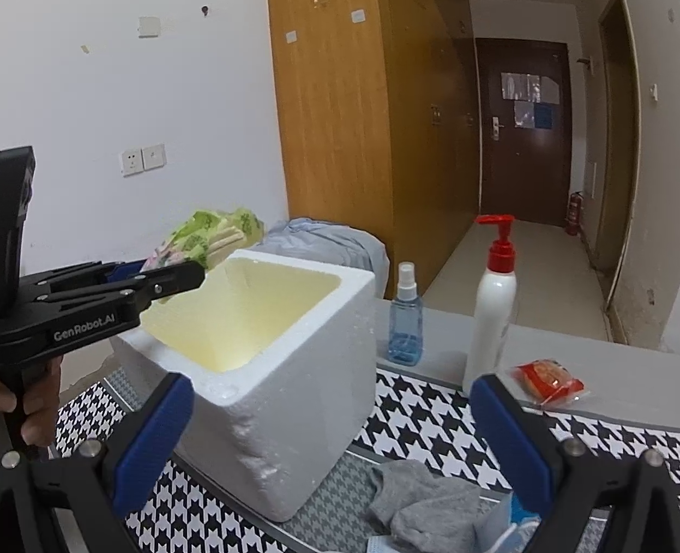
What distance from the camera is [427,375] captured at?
383mm

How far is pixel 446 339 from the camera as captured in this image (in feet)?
1.451

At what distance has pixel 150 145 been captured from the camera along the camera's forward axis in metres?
0.999

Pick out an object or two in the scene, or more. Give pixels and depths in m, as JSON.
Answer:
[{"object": "white pump bottle", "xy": [491, 314], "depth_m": 0.293}, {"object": "red snack packet", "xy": [548, 383], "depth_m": 0.308}, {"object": "grey cloth", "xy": [418, 506], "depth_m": 0.201}, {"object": "blue spray bottle", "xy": [406, 318], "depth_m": 0.383}]

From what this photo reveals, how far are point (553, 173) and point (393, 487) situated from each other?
3752mm

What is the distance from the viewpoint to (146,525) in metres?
0.203

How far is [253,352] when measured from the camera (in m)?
0.385

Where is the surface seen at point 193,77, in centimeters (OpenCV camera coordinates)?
(-57.5, -79.2, 106.1)

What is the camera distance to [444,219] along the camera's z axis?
2252mm

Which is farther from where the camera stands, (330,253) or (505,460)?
(330,253)

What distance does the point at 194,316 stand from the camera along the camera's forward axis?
12.26 inches

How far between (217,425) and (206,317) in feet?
0.583

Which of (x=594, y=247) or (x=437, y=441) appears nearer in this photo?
(x=437, y=441)

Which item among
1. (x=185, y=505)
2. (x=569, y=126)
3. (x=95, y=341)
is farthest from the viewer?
(x=569, y=126)

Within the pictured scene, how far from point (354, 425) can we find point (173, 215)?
1.139 meters

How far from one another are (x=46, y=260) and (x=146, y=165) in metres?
0.492

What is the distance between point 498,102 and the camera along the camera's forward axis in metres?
2.944

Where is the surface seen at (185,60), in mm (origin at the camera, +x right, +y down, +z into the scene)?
(-597, -849, 1006)
